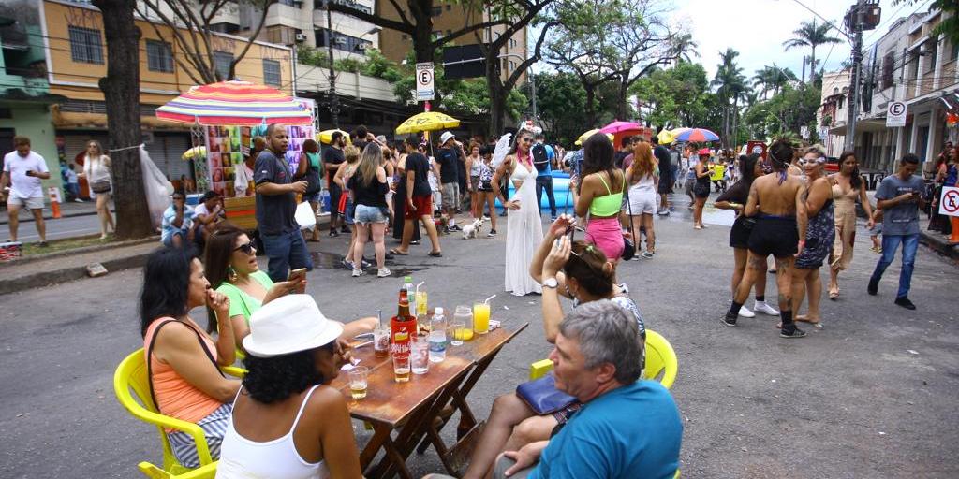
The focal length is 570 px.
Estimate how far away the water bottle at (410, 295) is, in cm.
330.5
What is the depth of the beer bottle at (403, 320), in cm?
283.0
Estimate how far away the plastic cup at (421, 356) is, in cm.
263.1
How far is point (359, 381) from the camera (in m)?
2.400
